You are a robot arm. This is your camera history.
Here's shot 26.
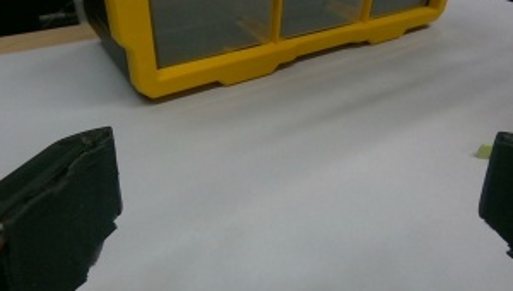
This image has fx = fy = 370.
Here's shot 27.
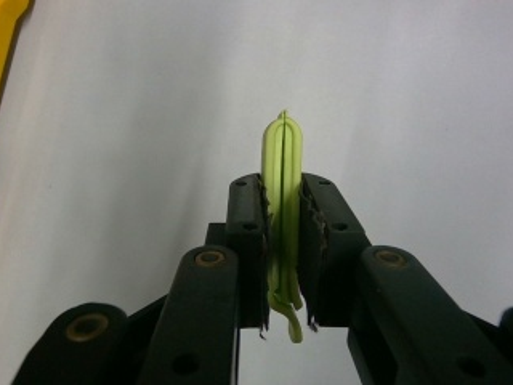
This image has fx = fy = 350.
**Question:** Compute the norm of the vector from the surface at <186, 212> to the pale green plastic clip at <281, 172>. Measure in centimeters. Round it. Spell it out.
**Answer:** thirteen centimetres

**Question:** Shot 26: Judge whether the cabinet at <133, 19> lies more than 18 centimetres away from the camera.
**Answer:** yes

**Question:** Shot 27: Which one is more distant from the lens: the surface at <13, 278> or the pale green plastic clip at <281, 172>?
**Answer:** the surface at <13, 278>

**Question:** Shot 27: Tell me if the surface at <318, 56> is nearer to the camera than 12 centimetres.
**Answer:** no

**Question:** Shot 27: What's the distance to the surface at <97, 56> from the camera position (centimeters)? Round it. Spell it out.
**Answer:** twenty-two centimetres

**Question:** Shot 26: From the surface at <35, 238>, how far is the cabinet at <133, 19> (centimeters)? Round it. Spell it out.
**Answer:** twenty-two centimetres

